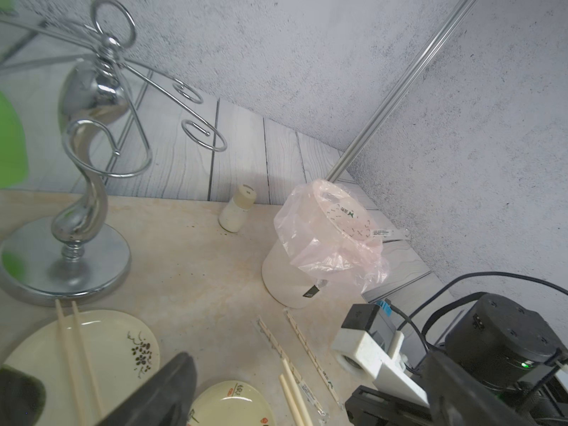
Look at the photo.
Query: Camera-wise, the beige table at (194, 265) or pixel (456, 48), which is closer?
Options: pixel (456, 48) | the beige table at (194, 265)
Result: the beige table at (194, 265)
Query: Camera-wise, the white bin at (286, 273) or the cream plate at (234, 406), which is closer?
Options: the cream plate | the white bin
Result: the cream plate
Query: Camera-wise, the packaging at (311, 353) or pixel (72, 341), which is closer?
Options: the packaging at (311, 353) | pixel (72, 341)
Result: pixel (72, 341)
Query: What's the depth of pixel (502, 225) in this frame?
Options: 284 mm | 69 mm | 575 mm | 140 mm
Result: 575 mm
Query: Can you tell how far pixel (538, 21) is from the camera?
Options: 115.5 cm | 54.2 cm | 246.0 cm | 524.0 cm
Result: 54.2 cm
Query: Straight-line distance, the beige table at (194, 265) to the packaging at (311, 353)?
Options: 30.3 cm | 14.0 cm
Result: 30.3 cm
